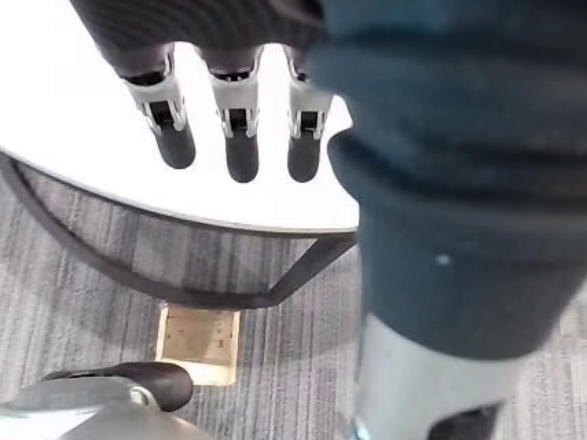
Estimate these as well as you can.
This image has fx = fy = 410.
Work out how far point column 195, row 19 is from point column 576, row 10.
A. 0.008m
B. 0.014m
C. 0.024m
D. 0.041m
D
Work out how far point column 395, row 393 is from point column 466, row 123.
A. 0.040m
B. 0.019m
A
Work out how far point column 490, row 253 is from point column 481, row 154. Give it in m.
0.011m
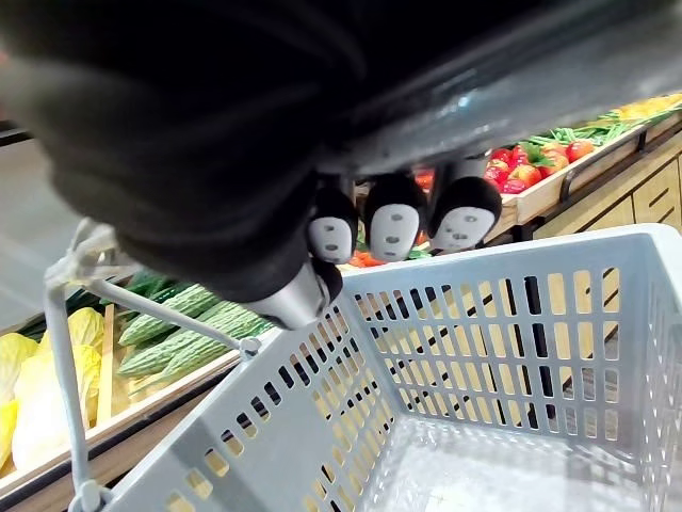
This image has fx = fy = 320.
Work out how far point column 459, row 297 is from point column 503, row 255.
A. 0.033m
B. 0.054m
B
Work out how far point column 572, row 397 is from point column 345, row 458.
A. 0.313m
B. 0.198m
B
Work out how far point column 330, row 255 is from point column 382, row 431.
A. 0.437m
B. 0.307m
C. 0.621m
B
